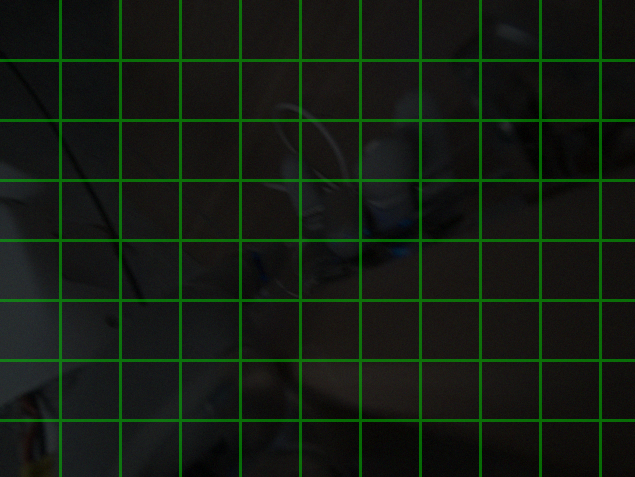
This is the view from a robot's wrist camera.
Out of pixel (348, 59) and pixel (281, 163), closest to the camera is pixel (348, 59).
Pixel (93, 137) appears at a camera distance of 764mm.
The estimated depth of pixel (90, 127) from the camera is 768mm.
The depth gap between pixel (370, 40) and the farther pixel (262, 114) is 110mm.
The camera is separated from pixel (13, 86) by 701mm.
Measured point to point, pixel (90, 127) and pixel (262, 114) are 665mm apart.
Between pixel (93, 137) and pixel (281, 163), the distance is 653mm.
